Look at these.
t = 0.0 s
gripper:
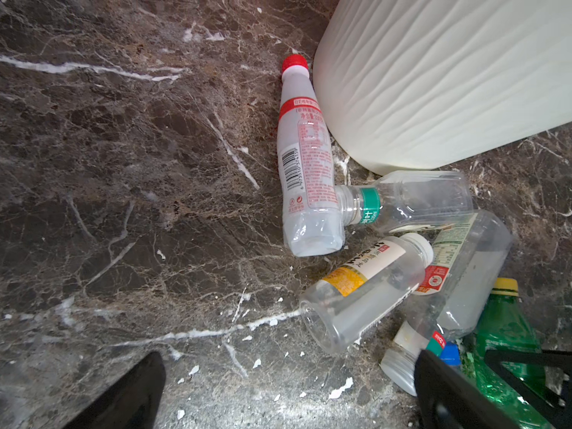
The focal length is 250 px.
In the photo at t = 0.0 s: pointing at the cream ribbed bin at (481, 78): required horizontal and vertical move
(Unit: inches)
right by 5.2; up by 3.6
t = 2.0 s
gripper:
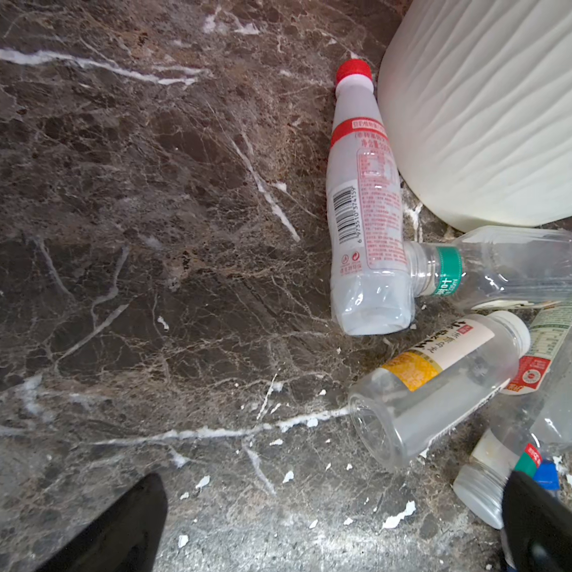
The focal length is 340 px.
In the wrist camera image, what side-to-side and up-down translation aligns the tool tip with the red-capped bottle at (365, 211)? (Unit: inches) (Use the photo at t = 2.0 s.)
right by 0.9; up by 1.3
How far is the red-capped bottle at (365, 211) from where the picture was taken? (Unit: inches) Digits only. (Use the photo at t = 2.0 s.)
8.8
